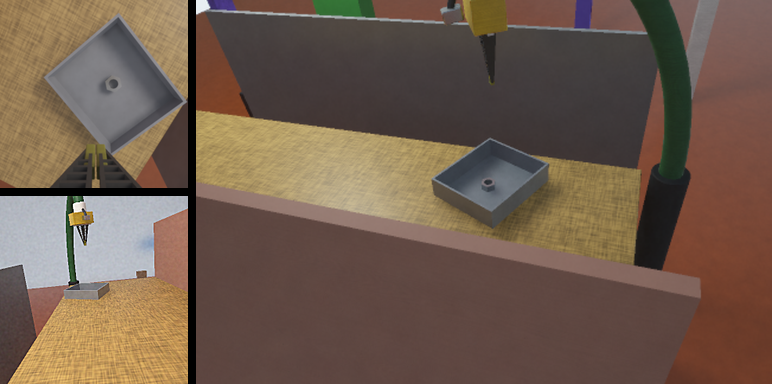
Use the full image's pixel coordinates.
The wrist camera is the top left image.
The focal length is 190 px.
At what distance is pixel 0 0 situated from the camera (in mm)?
404

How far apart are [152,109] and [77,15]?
26.4cm

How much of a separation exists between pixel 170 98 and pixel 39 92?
296mm

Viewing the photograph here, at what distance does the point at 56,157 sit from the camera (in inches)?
17.87

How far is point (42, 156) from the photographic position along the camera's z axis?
0.456 meters

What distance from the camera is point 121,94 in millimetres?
416

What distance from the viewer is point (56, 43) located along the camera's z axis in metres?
0.411

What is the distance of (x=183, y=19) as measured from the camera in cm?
38.5

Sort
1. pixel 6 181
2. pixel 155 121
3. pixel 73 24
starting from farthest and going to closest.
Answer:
pixel 6 181, pixel 73 24, pixel 155 121

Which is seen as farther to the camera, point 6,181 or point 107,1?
point 6,181

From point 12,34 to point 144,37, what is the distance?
0.956ft

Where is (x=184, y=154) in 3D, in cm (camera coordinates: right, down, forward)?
(44.7, 29.6, 91.4)

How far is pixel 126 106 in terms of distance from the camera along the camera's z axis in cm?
41.9

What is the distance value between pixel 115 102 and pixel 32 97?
0.192 metres

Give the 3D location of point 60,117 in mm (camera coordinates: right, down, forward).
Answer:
(-80, 56, 437)

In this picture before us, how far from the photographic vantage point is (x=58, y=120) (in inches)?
17.26

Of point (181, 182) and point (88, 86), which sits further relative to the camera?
point (181, 182)
